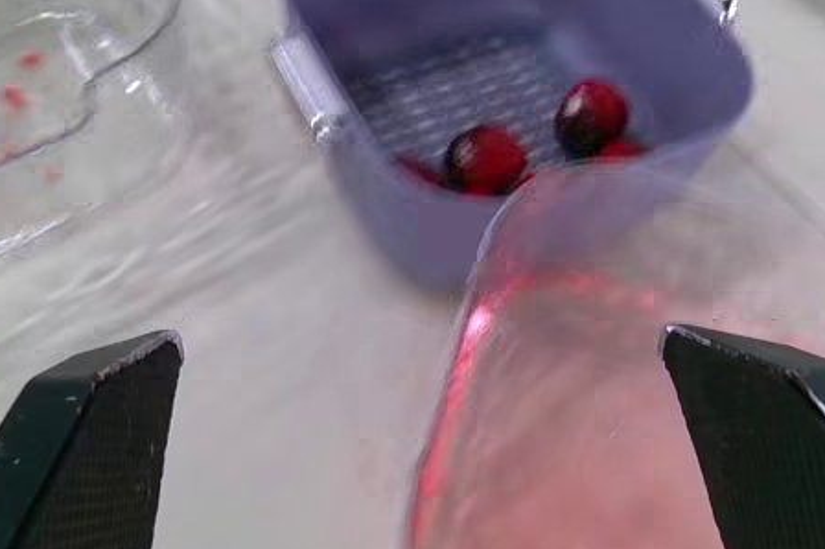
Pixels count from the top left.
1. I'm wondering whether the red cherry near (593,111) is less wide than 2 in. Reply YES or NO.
YES
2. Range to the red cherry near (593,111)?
28.9 cm
